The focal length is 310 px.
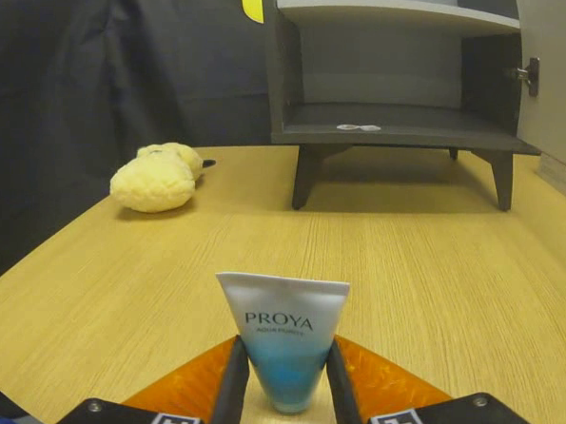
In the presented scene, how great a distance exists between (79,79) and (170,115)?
34.4 centimetres

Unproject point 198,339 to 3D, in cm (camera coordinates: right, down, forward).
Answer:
(-7.4, 12.7, 23.7)

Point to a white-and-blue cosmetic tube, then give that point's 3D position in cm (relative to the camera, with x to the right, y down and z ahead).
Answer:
[284,336], at (0.0, 6.1, 12.2)

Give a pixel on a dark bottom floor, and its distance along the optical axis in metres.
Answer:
(388, 125), 0.395 metres

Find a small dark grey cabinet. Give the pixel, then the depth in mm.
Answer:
(388,26), 413 mm

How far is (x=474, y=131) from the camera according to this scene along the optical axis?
0.364 meters

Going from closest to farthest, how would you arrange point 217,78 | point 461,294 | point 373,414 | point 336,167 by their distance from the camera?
point 373,414
point 461,294
point 336,167
point 217,78

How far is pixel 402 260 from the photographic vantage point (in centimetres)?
32.9

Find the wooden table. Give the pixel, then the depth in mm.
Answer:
(483, 292), 267 mm

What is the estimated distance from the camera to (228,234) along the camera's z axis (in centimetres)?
39.2

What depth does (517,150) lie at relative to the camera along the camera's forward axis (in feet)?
1.065

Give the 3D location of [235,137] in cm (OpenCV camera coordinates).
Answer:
(-15.0, -26.6, 92.6)

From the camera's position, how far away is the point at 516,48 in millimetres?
276

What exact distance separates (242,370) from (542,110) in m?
0.439

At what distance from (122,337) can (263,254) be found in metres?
0.191

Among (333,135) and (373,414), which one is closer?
(373,414)

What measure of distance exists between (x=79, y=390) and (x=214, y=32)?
39.52 inches

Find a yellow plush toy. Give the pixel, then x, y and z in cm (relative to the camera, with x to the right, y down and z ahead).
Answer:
(155, 178), at (-18.8, -5.5, 42.2)

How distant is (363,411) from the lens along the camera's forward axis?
0.081 metres

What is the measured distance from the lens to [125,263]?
0.330m

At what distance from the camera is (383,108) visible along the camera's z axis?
50.8 cm

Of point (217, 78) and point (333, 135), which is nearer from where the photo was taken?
point (333, 135)
